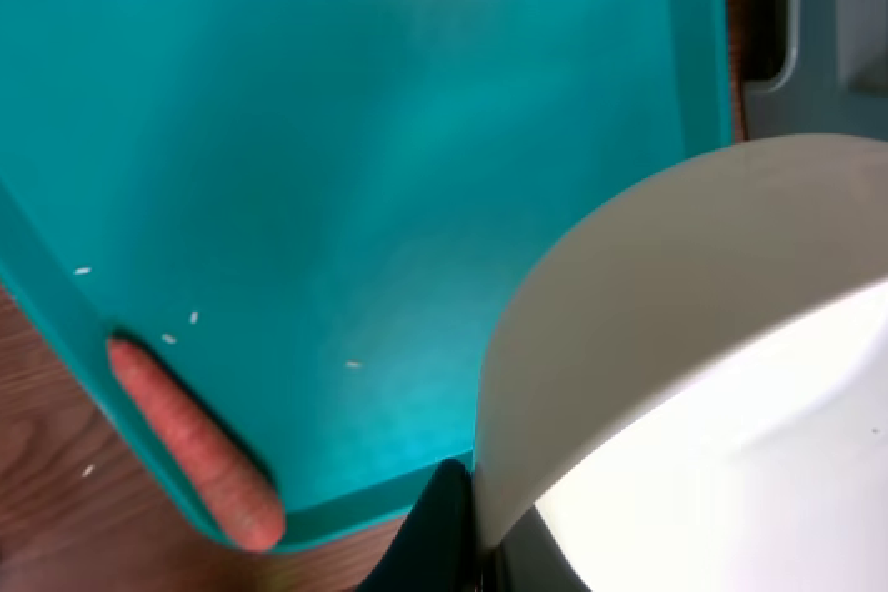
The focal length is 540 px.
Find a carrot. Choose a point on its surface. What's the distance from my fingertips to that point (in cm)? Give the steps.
Where the fingertips would meet: pixel (472, 484), depth ≈ 9.5 cm
Carrot: pixel (244, 502), depth ≈ 26.0 cm
Ahead = object depth − fingertip depth = 26.0 − 9.5 = 16.5 cm
Right of the fingertips ≈ -11.2 cm
Down from the fingertips ≈ 6.8 cm
Straight-line distance = √(ahead² + right² + down²) = √(16.5² + (-11.2)² + 6.8²) = 21.1 cm
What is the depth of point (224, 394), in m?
0.259
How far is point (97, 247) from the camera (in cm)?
22.0
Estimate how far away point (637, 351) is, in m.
0.060
